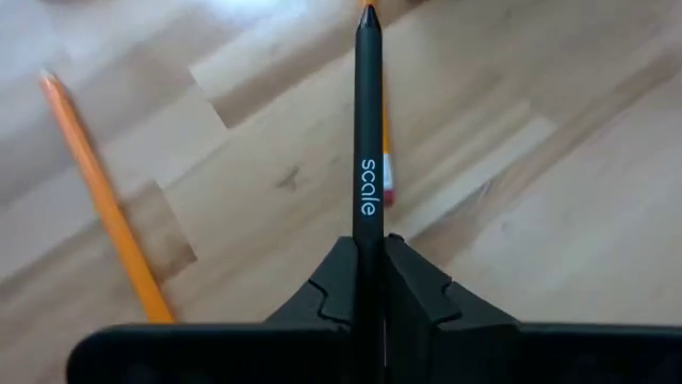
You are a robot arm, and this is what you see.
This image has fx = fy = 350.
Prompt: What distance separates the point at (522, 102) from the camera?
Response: 15.2 cm.

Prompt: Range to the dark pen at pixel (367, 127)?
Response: Roughly 11.3 cm.

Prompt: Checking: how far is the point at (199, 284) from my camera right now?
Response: The camera is 13.9 cm from the point at (199, 284).

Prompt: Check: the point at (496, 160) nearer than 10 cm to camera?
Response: No

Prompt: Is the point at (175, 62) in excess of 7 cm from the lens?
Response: Yes

